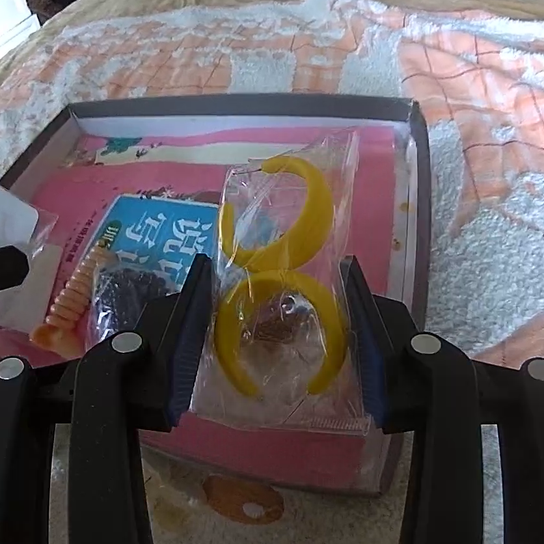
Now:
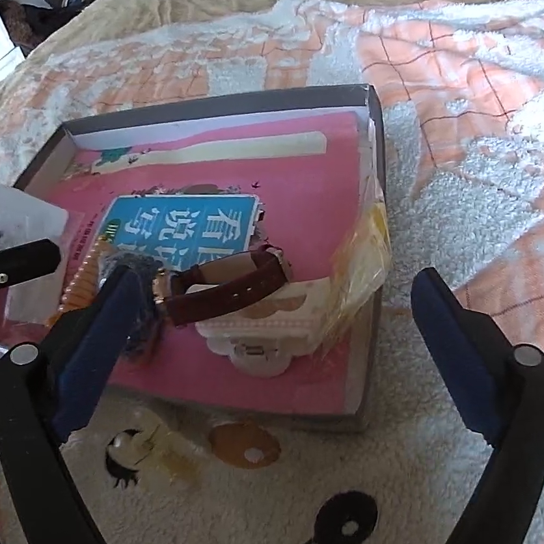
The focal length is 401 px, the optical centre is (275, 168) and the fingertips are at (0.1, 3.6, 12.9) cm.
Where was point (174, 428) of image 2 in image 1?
[166, 478]
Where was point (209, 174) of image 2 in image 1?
[224, 180]
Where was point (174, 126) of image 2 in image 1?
[190, 120]
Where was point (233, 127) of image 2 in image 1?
[256, 128]
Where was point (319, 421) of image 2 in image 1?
[329, 483]
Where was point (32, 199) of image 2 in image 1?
[4, 194]
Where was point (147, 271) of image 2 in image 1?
[147, 290]
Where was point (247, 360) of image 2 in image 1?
[257, 406]
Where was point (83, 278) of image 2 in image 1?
[74, 288]
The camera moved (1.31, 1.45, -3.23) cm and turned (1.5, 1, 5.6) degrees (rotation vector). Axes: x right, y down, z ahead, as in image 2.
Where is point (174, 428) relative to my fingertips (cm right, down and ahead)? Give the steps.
Same point in image 1: (166, 478)
Lens distortion: too large to triangulate
Estimated depth ~ 15.0 cm
Right of the camera ~ -4.6 cm
Down from the camera ~ 11.9 cm
Offset = (right, down, depth) - fingertips = (-4.6, 11.9, 15.0) - (0.1, 3.6, 12.9) = (-4.7, 8.3, 2.1) cm
Between the fingers? no
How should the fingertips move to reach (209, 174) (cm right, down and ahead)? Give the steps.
Same point in image 1: (224, 180)
Lens distortion: small
With the camera's turn undone = (224, 180) rotated by (-1.5, -1, -5.6) degrees = (219, 196)
Disparity in y = 196 - 174 = 22 px
Pixels from centre = 196 - 168 = 28 px
Depth = (focal length * move down - pixels from centre * move ahead) / disparity = (401 * 1.45 - 28 * (-3.23)) / 22 = (581.45 - (-90.44)) / 22 = 671.89 / 22 = 30.5 cm
Right of the camera = (x - centre x) * depth / focal length = (209 - 275) * 30.5 / 401 = -5.0 cm
Down from the camera = (y - centre y) * depth / focal length = (174 - 168) * 30.5 / 401 = 0.5 cm
Offset = (right, down, depth) - fingertips = (-5.0, 0.5, 30.5) - (0.1, 3.6, 12.9) = (-5.1, -3.1, 17.6) cm
Between the fingers? no
